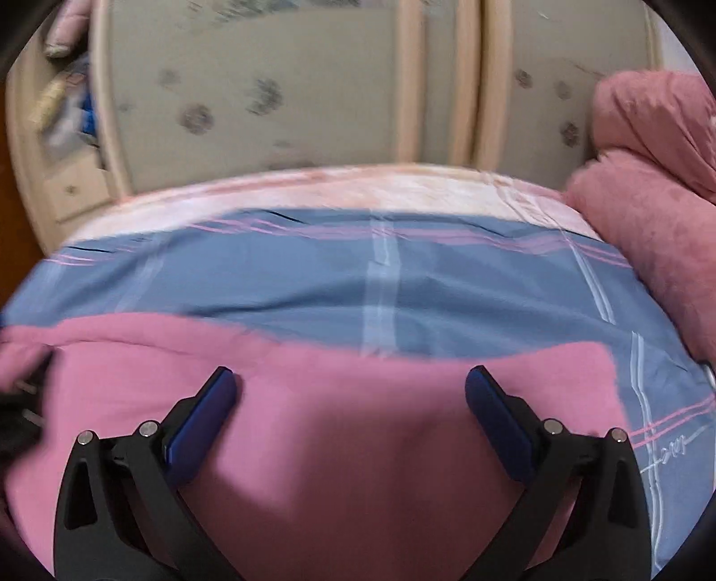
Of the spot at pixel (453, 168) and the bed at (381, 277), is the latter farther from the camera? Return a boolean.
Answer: False
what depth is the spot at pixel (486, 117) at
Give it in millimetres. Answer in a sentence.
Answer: The camera sees the spot at pixel (486, 117) at a depth of 519 mm.
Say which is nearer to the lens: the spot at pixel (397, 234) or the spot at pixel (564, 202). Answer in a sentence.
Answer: In this photo, of the spot at pixel (397, 234) and the spot at pixel (564, 202), the one closer to the camera is the spot at pixel (397, 234).
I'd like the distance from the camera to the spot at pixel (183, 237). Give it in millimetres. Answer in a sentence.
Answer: The range from the camera to the spot at pixel (183, 237) is 308 mm.
